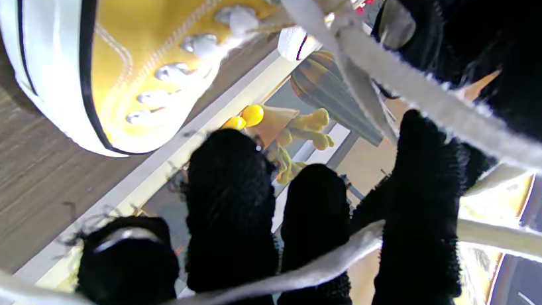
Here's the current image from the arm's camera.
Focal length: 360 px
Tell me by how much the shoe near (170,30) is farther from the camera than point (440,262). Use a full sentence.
The depth offset of the shoe near (170,30) relative to point (440,262) is 2.3 cm.
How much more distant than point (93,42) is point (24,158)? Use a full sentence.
The depth offset of point (24,158) relative to point (93,42) is 9.5 cm.
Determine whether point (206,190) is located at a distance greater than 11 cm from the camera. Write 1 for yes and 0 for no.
0
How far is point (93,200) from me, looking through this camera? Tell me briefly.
The camera is separated from point (93,200) by 39.2 cm.
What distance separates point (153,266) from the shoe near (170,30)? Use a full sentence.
The distance of point (153,266) from the shoe near (170,30) is about 6.6 cm.
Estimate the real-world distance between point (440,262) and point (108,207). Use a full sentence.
Measured point to point, point (440,262) and point (108,207) are 40.0 cm apart.
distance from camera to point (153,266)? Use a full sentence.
Seen from the camera, point (153,266) lies at a depth of 7.9 cm.
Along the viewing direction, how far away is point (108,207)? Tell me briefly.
The camera is separated from point (108,207) by 41.1 cm.
